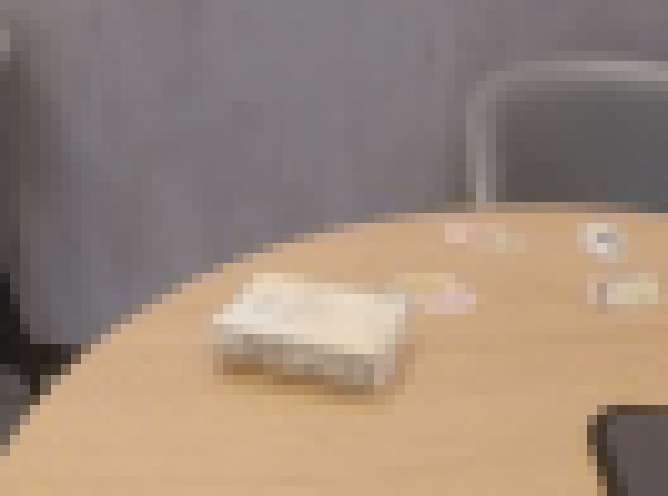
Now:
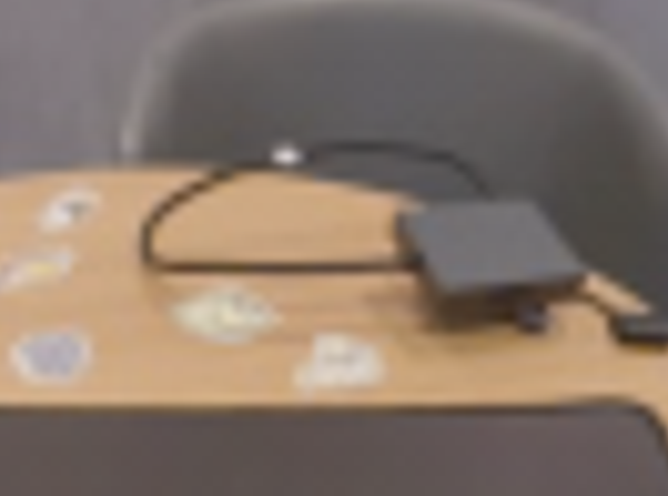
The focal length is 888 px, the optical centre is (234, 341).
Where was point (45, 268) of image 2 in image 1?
[636, 289]
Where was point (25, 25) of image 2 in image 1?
[274, 76]
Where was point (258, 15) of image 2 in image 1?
[551, 83]
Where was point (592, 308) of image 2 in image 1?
out of view
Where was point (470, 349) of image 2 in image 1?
out of view
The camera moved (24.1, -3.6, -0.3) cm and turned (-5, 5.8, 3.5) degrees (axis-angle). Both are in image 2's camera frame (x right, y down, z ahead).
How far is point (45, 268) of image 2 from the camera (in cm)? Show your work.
In image 1: (636, 289)
Lens distortion: too large to triangulate
Depth by eye ~ 41.6 cm
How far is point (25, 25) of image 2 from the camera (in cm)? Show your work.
In image 1: (274, 76)
Lens distortion: too large to triangulate
Depth by eye ~ 138.6 cm
